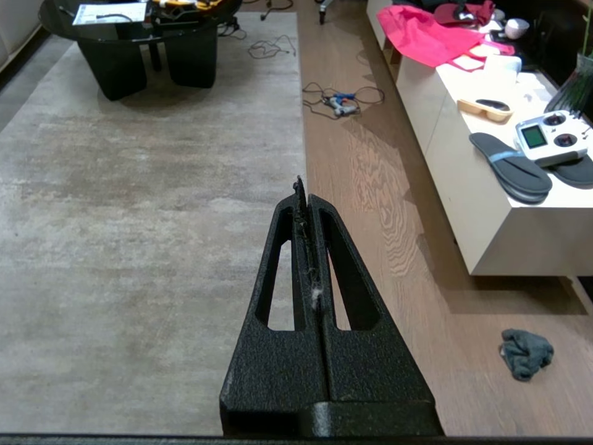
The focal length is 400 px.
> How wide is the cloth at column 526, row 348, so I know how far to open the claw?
11.9 centimetres, roughly.
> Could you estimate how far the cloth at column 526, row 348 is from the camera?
I'd say 110.4 centimetres.
